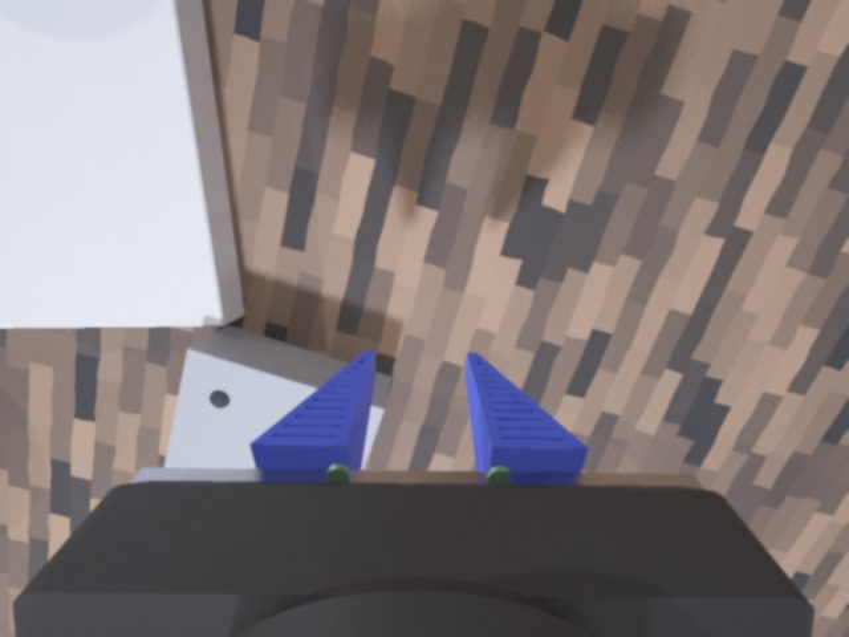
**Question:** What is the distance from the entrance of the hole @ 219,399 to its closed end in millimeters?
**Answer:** Roughly 9 mm.

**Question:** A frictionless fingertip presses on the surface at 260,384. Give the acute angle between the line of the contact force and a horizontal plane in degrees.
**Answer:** Roughly 90°.

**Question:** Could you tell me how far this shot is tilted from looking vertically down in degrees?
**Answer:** Roughly 15°.

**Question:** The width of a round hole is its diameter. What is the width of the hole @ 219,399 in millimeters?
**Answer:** Roughly 9 mm.

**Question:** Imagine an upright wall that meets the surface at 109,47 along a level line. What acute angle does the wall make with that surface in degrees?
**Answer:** Roughly 90°.

